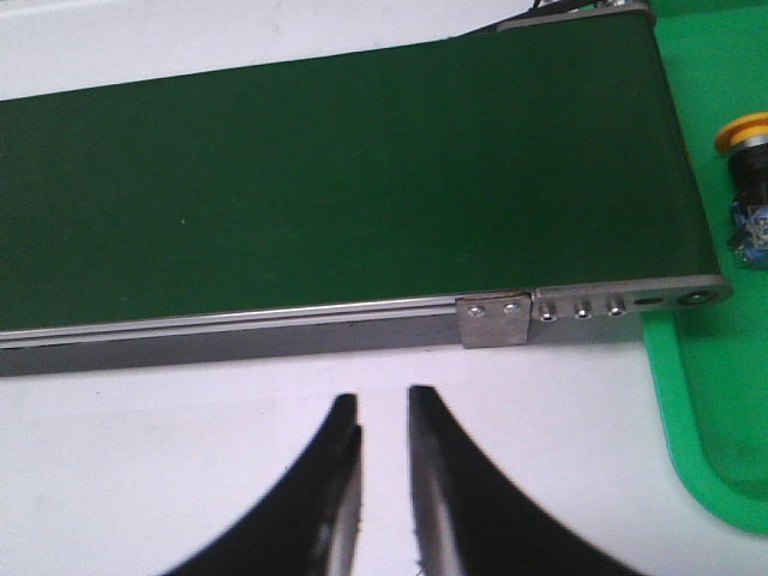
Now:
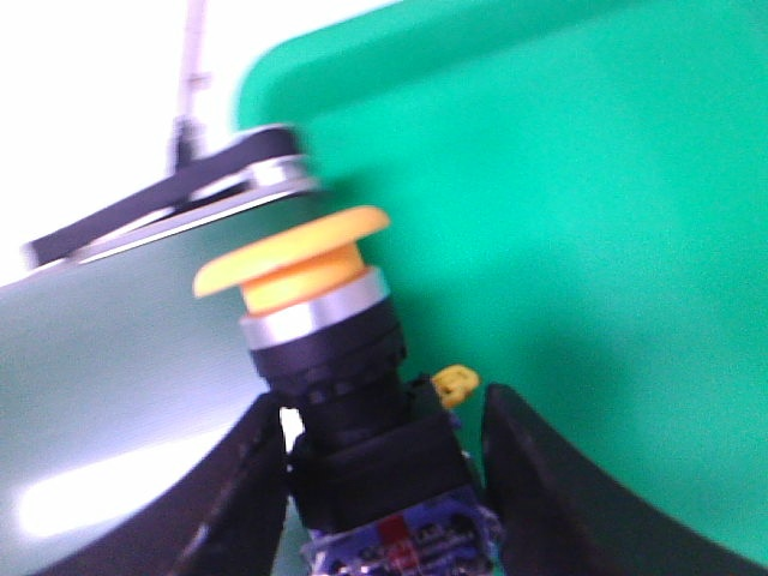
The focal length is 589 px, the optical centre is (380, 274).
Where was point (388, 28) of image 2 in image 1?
out of view
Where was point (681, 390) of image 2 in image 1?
out of view
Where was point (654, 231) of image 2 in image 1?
out of view
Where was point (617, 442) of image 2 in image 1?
out of view
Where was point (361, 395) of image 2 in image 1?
moved
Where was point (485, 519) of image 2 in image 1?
on the gripper
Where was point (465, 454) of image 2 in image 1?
on the gripper
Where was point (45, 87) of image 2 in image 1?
out of view
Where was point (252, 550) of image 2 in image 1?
on the gripper
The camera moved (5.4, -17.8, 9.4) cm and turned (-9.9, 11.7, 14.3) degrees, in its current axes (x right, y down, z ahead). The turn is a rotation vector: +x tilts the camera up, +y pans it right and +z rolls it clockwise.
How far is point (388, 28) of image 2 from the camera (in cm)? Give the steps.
Same point in image 1: out of view, so can't triangulate
Depth by eye: about 25.2 cm
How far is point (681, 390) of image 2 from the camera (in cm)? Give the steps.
Same point in image 1: out of view, so can't triangulate
Depth by eye: about 24.3 cm
